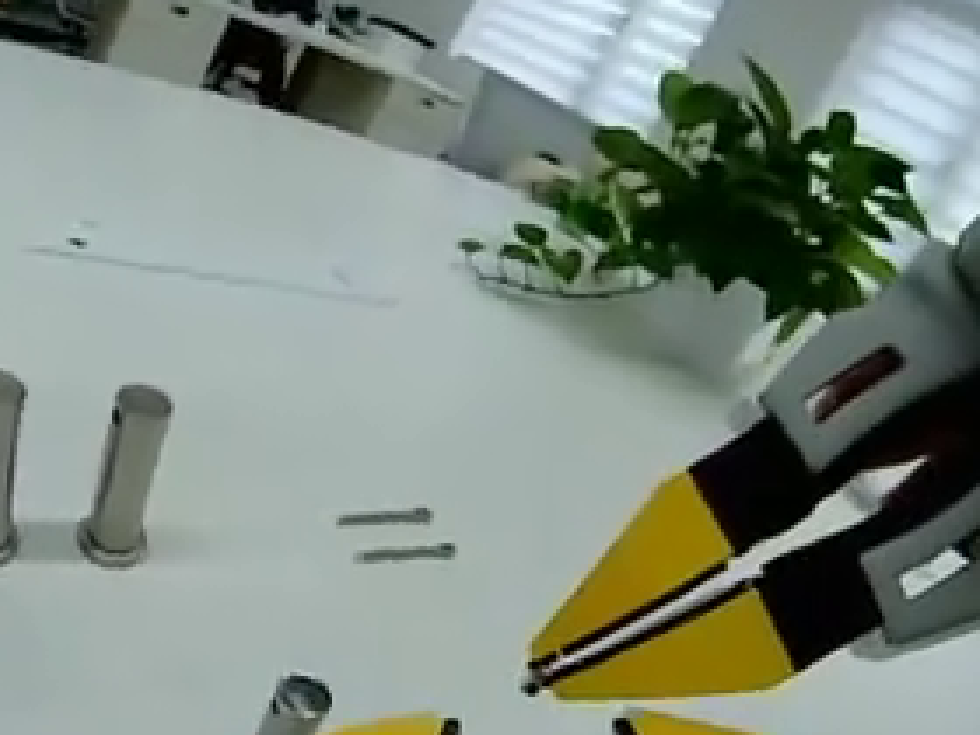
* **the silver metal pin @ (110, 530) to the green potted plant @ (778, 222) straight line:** 72 cm.
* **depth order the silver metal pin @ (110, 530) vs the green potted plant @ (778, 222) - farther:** The green potted plant.
